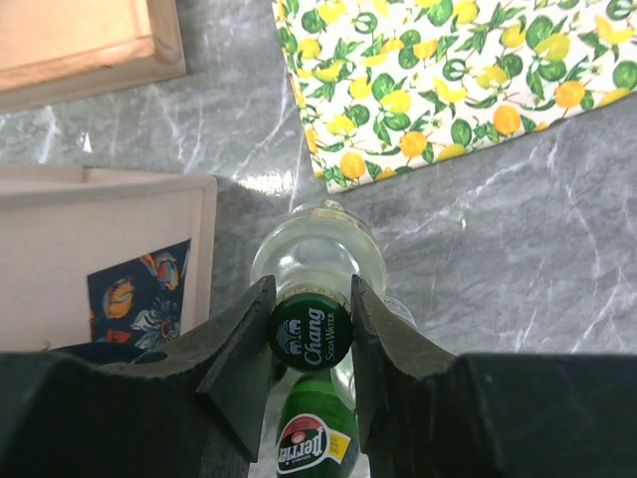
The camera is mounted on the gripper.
- the surface at (598,88) range from camera: 31cm
- the surface at (382,112) depth (from camera): 33cm
- the surface at (510,111) range from camera: 32cm
- the surface at (345,407) distance from lens: 30cm
- spatial distance the surface at (191,78) to the surface at (345,407): 32cm
